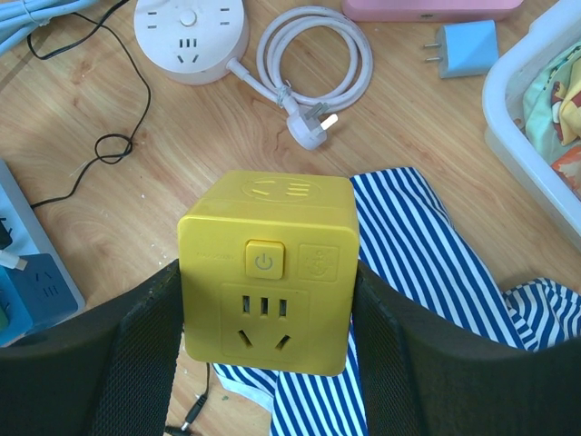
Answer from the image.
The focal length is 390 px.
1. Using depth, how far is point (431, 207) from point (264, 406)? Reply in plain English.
The distance separating point (431, 207) and point (264, 406) is roughly 228 millimetres.
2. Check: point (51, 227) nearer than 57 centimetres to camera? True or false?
True
